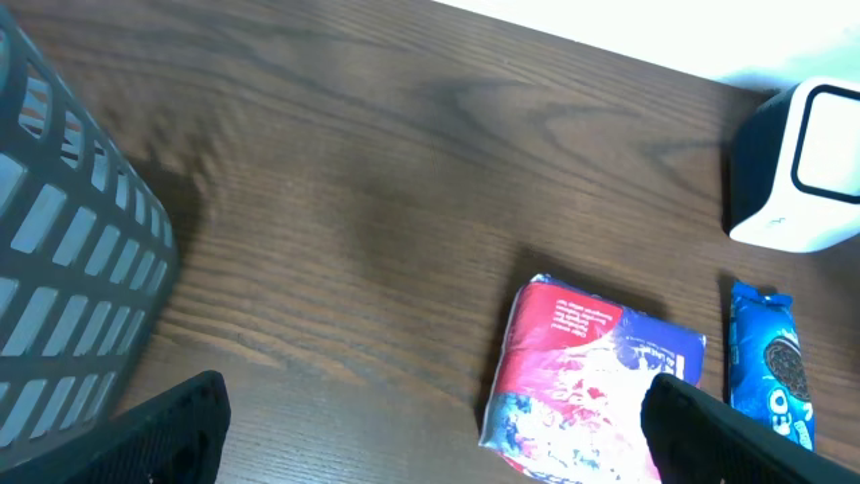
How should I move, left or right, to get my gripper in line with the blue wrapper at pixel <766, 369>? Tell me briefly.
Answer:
Right!
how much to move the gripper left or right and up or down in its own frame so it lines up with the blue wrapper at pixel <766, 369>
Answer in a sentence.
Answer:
Shift 251 mm right and 157 mm down.
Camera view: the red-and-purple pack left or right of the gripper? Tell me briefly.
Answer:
Easy: right.
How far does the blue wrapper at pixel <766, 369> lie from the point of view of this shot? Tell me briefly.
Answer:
326 mm or so.
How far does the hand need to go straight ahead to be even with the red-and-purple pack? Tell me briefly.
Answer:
151 mm ahead.
